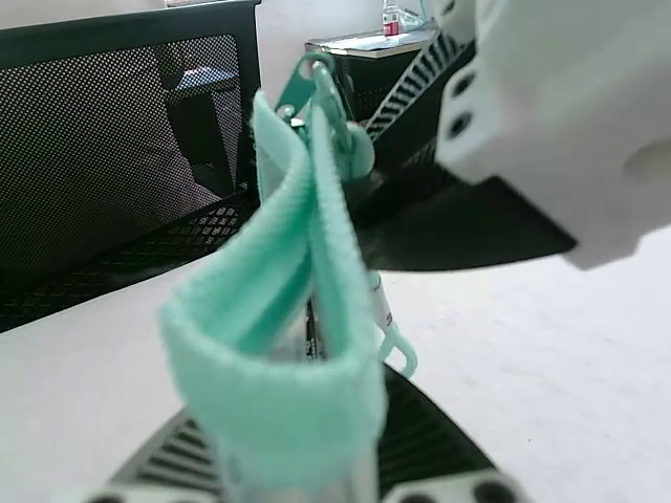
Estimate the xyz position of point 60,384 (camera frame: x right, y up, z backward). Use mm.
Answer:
(-196, -91, -341)

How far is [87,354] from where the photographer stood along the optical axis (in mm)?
364

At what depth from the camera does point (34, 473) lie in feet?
0.910

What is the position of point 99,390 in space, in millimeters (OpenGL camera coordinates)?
(-161, -92, -327)

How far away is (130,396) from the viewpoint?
0.315 m

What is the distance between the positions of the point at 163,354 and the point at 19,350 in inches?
5.46

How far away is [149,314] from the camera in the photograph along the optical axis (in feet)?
1.282

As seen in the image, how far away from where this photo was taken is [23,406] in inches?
12.93

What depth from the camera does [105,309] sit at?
16.17 inches

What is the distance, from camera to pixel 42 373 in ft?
1.166

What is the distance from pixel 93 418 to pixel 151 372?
1.73 inches

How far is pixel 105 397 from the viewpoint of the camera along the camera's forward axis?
0.319 metres

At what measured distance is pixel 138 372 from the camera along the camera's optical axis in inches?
13.12

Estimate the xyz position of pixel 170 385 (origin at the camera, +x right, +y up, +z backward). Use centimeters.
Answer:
(-10.9, -8.5, -31.5)
